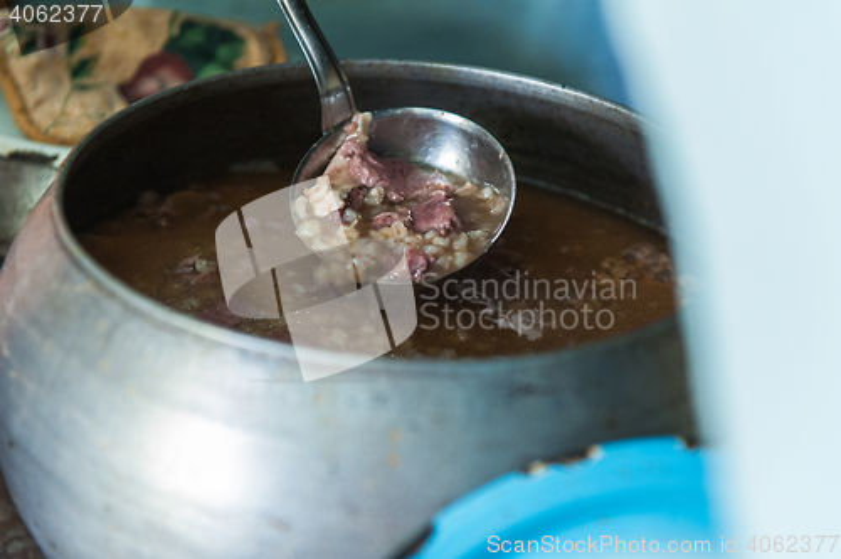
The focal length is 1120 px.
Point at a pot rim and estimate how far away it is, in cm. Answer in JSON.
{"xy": [281, 347], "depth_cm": 45.8}
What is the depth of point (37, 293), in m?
0.52
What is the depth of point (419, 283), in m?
0.61
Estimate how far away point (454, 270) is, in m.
0.62
